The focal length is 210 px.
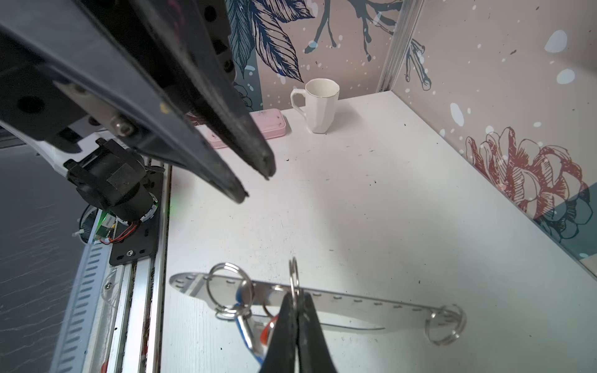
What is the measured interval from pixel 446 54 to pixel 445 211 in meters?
0.411

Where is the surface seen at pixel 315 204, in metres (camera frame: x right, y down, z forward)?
(0.037, 0.042, 0.443)

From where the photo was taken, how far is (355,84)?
2.447ft

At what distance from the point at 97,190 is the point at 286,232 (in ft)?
0.973

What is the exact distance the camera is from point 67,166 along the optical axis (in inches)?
11.13

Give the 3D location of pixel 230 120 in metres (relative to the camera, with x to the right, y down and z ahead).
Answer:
(-0.021, -0.018, 0.065)

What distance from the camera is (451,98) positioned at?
57.6cm

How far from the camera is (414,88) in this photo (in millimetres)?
680

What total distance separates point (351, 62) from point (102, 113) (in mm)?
738

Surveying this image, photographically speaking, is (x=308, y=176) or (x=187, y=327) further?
(x=308, y=176)

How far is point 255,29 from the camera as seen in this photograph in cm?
54.2

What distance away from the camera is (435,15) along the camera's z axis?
56.8cm

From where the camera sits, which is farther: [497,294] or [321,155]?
[321,155]

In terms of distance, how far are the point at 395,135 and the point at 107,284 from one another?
69.0 centimetres

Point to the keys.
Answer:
(246, 322)

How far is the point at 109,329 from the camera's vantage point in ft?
1.010

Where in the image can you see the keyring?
(294, 274)

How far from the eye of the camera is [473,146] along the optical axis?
54.6 centimetres

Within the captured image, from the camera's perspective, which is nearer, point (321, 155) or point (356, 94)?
point (321, 155)
